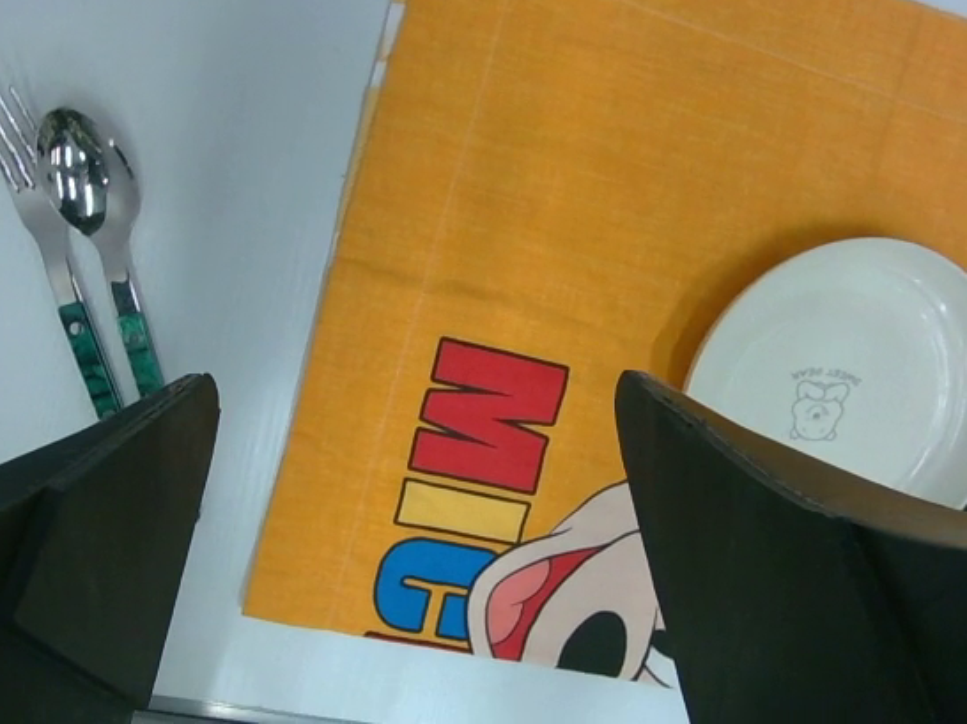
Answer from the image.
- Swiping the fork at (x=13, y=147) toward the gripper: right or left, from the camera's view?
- right
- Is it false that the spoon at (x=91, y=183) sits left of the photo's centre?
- no
